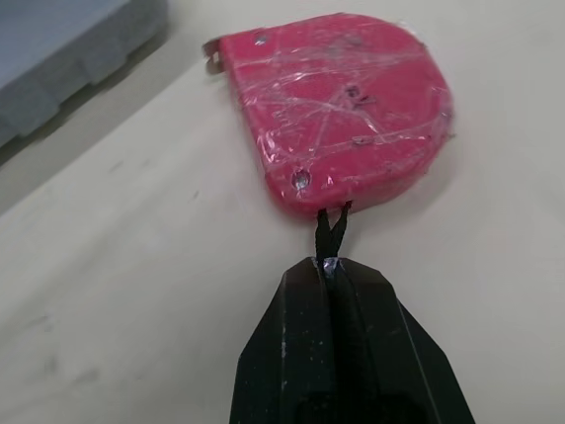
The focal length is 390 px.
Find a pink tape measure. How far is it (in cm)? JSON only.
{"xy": [344, 99], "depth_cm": 10.3}
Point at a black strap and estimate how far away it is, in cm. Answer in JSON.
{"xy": [329, 237], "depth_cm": 10.1}
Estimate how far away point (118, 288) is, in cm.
10.1
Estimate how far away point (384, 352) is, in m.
0.062
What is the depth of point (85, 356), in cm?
9.5
